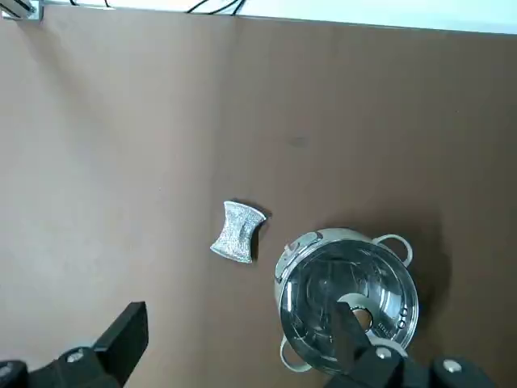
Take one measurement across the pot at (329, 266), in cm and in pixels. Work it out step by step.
True size ≈ 23.7 cm
Edges: (277, 306), (416, 293)
Apparent size = √((416 - 277)² + (306 - 293)²) = 140 px
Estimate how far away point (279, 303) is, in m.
0.56
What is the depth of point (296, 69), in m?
0.67
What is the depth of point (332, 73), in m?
0.67
